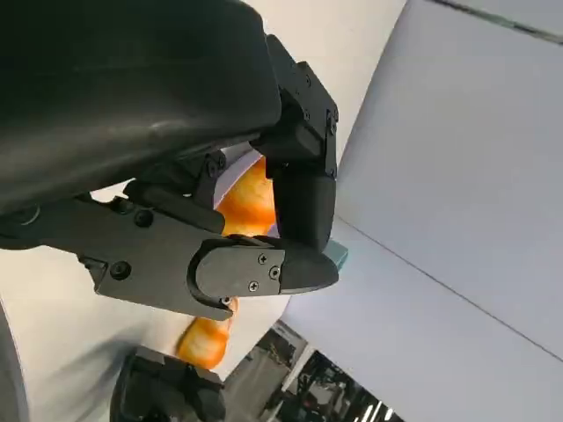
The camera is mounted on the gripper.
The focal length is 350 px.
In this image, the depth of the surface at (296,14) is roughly 11.7 inches.
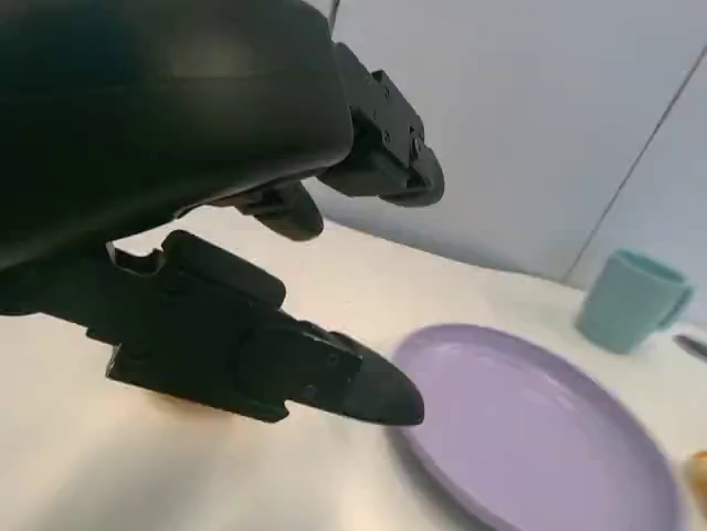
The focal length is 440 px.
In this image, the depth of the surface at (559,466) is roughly 11.3 inches.
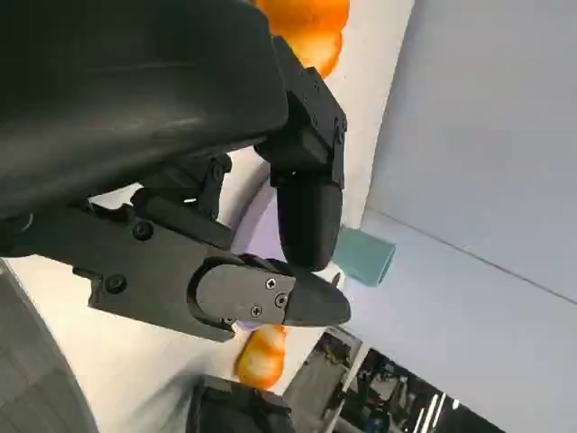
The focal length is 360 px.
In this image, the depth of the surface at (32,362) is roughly 38.8 inches.
